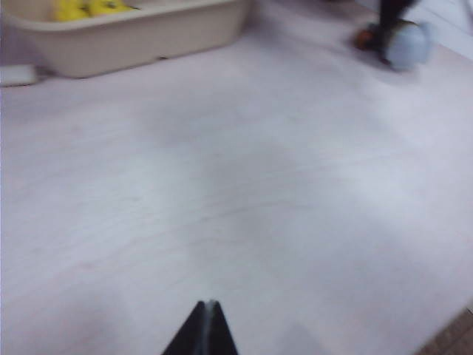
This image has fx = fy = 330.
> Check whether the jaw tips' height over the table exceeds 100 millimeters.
nope
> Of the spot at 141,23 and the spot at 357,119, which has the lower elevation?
the spot at 357,119
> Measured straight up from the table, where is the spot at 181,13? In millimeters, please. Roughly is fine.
approx. 36 millimeters
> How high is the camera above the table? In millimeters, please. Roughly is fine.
approx. 158 millimeters
